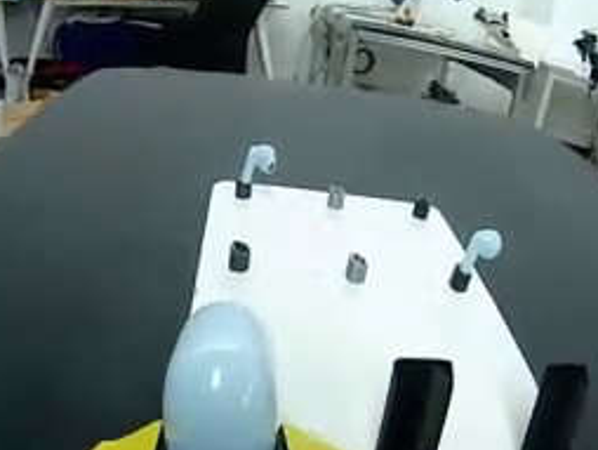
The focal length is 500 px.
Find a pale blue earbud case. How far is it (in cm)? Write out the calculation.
Pixel: (220, 396)
Edges: (163, 421), (276, 421)
Size in the image = 276 − 163 = 113 px
Real size ≈ 2.3 cm
Distance = focal length × real size / size in the image = 500 × 2.3 / 113 = 10.2 cm
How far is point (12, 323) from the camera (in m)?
0.21
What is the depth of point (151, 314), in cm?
22.6
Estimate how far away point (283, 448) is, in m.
0.10
